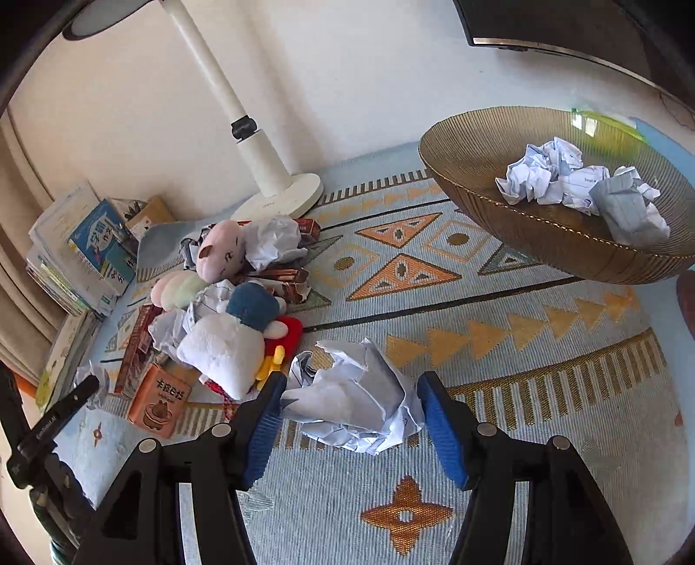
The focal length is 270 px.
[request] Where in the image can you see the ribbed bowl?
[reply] (521, 234)
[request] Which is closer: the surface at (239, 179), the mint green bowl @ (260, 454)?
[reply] not in the image
